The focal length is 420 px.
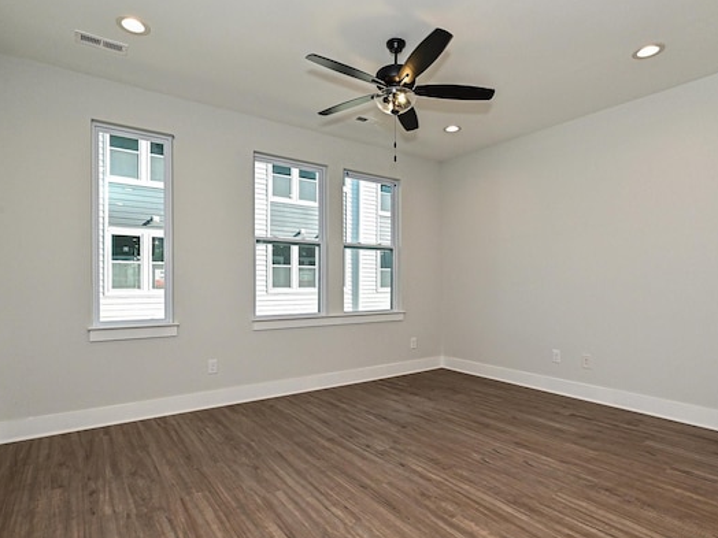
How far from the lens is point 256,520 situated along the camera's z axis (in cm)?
208

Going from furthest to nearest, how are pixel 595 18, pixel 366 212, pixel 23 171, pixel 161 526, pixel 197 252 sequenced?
pixel 366 212, pixel 197 252, pixel 23 171, pixel 595 18, pixel 161 526

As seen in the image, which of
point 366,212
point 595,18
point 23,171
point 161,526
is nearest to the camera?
point 161,526

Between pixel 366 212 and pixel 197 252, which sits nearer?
pixel 197 252

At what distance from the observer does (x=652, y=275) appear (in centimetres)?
377

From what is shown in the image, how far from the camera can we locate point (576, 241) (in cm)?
439

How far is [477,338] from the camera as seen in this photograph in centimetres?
538

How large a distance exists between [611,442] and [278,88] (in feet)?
12.9

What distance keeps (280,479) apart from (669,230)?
3.77 meters

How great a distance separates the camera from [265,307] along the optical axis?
4.50 m

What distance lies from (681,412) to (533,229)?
2.25 m

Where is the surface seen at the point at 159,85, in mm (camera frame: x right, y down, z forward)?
(-1711, -1567, 3760)

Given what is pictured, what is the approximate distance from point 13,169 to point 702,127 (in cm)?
547

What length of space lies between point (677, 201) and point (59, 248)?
16.9 ft

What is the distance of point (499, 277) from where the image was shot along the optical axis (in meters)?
5.15

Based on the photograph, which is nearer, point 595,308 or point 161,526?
point 161,526

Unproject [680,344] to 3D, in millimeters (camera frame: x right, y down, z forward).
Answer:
(2769, 655, 3580)

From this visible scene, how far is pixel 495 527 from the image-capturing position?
200cm

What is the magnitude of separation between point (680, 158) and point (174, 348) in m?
4.76

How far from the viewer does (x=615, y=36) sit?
9.67ft

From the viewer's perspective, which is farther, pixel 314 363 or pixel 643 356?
pixel 314 363

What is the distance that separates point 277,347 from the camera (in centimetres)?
447

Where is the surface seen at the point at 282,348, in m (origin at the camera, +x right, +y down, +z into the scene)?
(-0.81, 0.86, 4.50)
